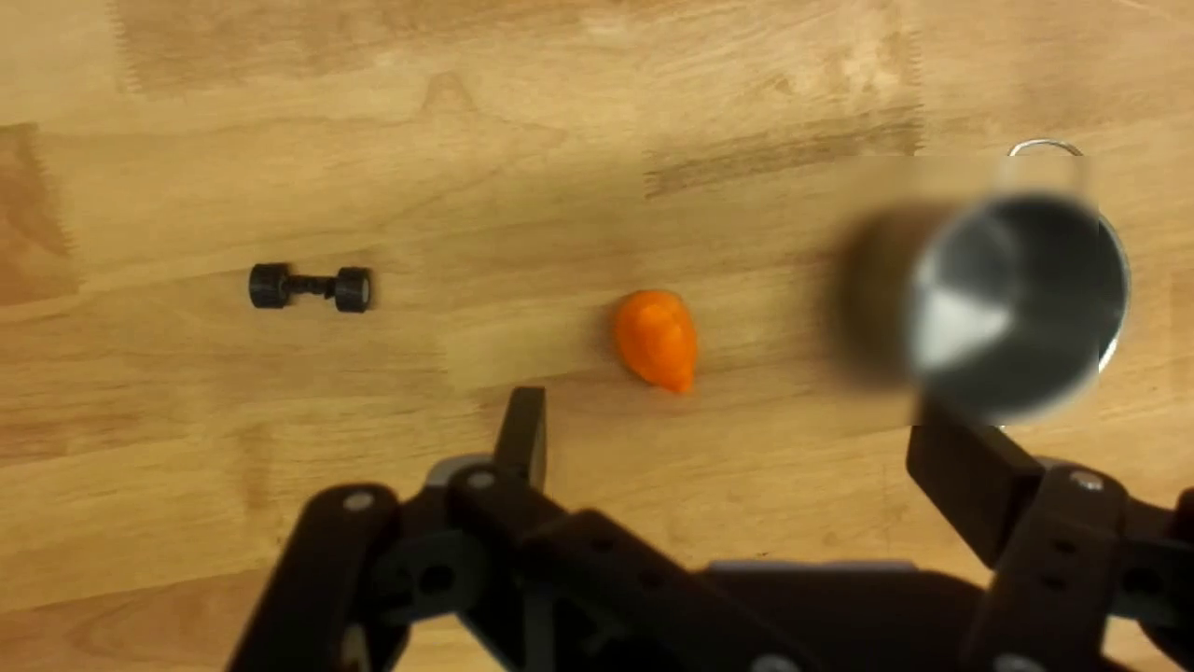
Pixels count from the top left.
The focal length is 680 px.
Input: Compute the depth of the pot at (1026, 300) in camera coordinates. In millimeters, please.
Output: 333 mm.
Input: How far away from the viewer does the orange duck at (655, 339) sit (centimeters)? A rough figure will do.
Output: 30 cm.
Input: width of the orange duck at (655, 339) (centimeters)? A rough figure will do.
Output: 4 cm.
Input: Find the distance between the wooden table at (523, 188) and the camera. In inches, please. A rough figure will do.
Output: 13 in.
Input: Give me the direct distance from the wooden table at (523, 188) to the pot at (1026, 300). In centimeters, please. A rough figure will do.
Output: 25 cm.
